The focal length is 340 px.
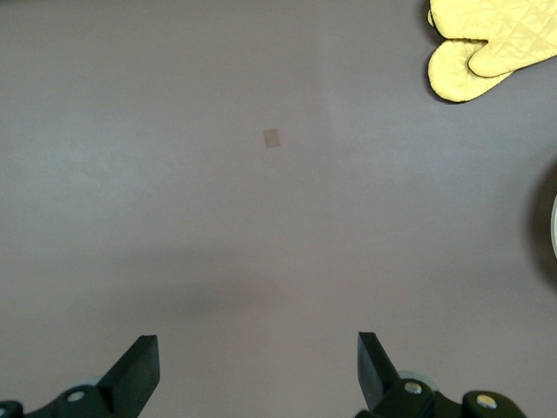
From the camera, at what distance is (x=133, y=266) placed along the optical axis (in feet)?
1.944

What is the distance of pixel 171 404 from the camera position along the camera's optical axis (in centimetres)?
60.7

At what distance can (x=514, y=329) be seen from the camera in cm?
56.2

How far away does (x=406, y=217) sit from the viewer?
55.9 cm

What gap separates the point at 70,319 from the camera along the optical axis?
607mm

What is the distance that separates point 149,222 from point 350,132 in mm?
375

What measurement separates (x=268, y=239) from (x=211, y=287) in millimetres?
132

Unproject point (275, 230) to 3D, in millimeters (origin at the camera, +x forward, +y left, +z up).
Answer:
(572, 10, -30)

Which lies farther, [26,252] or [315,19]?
[26,252]

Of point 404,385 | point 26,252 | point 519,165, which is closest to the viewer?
point 404,385

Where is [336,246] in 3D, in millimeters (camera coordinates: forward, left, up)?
(568, -93, -56)

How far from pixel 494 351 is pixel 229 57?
0.666m

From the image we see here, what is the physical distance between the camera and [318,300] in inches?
22.71

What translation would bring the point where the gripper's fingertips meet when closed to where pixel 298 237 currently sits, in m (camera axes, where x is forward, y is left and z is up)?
(0.406, -0.040, 0.021)

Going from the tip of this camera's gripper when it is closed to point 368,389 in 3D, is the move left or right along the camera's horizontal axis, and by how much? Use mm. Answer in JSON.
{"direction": "right", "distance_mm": 45}

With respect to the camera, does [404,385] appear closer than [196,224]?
Yes

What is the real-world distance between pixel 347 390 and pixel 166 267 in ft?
1.255

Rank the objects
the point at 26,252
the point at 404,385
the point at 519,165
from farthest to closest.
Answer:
1. the point at 26,252
2. the point at 519,165
3. the point at 404,385

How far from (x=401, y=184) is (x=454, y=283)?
0.190 metres

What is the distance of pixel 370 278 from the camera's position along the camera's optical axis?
569 mm

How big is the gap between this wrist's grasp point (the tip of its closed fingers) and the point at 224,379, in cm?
50.1

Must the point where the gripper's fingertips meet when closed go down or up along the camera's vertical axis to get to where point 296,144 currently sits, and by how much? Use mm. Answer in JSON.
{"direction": "up", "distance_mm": 175}

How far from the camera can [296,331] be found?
0.583m

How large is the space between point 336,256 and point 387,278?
0.094 metres

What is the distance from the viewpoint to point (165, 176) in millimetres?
577

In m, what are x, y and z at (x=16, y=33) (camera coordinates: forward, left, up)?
(0.573, 0.451, 0.306)
